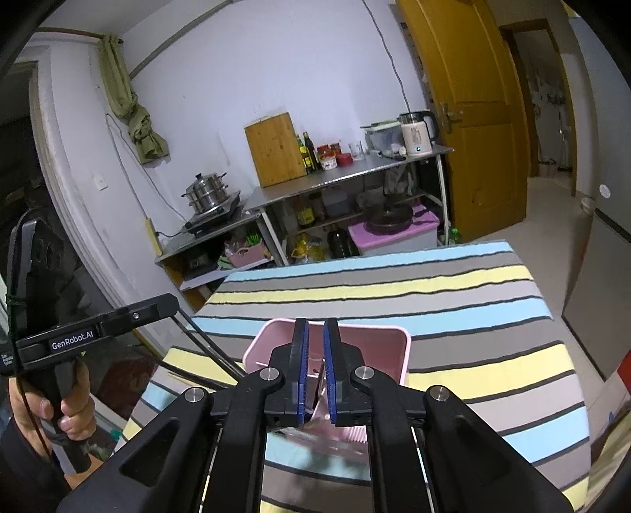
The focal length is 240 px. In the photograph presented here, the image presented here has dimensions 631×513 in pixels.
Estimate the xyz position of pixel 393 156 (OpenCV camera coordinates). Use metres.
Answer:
(0.429, -0.581, 1.168)

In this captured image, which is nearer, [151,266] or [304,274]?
[304,274]

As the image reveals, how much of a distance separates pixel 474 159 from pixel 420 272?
4.202 feet

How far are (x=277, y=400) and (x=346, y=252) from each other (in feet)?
5.39

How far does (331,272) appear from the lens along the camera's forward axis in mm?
545

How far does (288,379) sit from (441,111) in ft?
4.94

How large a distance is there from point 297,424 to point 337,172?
132.2 cm

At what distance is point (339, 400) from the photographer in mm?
68

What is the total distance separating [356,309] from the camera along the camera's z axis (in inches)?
16.12

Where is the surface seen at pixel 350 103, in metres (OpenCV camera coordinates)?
(0.231, -1.041, 1.303)

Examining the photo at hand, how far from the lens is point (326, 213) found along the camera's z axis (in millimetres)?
1563

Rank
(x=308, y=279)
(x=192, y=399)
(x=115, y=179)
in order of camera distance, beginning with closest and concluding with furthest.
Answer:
(x=192, y=399)
(x=308, y=279)
(x=115, y=179)

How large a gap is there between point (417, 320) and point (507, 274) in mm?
204

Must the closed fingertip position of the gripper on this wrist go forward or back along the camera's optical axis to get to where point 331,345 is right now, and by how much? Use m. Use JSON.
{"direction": "back", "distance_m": 0.035}

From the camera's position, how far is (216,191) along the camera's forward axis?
1272 mm

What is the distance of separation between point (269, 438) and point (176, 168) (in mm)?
1738

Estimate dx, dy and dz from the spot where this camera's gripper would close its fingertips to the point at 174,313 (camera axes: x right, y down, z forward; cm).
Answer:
(-11.5, 0.3, 4.2)

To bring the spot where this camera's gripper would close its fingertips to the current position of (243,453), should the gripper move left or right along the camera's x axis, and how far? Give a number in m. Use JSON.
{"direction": "left", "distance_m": 0.019}

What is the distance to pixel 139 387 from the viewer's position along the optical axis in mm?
1180

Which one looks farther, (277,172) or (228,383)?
(277,172)

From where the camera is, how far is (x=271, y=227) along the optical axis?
1.26 meters

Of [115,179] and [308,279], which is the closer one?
[308,279]

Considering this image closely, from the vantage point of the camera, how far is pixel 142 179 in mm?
1238

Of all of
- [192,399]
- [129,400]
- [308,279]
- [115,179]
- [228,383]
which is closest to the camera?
[192,399]

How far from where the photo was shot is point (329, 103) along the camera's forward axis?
1300mm

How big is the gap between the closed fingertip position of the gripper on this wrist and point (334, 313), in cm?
29.4

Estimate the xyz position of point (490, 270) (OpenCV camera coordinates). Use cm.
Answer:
(32.8, 1.0, 36.6)
